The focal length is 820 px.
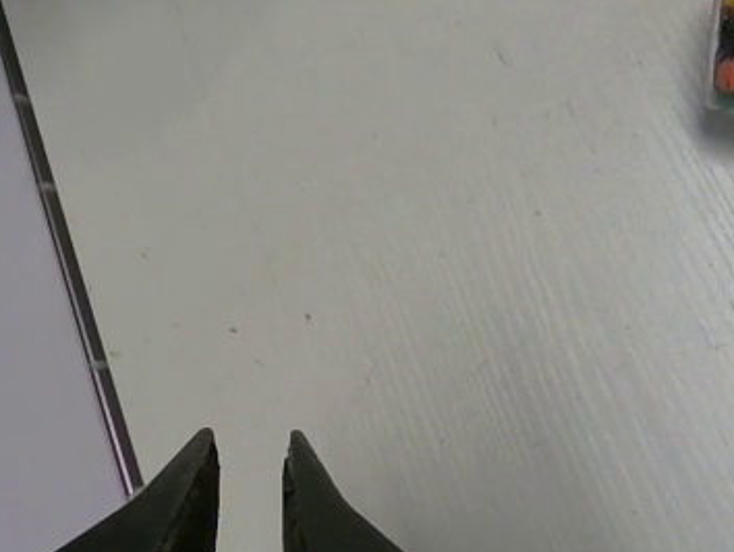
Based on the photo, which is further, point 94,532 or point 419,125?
point 419,125

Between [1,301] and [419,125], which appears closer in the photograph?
[419,125]

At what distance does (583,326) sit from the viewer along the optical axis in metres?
0.28

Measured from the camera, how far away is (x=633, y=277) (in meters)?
0.28

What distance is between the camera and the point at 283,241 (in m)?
0.33

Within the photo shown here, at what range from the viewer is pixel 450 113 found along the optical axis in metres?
0.31

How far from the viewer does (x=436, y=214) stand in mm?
309

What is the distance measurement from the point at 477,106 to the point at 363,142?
4.6cm

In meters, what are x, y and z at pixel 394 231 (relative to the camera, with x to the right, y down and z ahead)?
(0.010, -0.016, 0.314)

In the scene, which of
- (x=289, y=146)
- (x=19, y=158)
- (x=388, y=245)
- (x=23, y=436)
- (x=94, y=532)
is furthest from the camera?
(x=19, y=158)

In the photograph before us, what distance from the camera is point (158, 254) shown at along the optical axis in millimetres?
358

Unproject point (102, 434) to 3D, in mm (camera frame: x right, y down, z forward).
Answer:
(-120, 72, 354)

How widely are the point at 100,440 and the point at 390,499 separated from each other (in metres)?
0.14

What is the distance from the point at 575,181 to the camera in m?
0.29

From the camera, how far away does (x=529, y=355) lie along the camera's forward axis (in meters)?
0.29

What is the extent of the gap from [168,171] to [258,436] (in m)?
0.13

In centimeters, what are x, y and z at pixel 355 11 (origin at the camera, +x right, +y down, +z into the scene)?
(-0.5, -10.5, 33.6)

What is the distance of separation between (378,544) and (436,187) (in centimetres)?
22.9

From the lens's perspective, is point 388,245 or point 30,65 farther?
point 30,65

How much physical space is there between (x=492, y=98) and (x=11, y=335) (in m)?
0.25

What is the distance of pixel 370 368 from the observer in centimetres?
30.9

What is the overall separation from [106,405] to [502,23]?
0.749 ft

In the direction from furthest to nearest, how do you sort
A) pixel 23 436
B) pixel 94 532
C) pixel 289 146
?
pixel 23 436 → pixel 289 146 → pixel 94 532
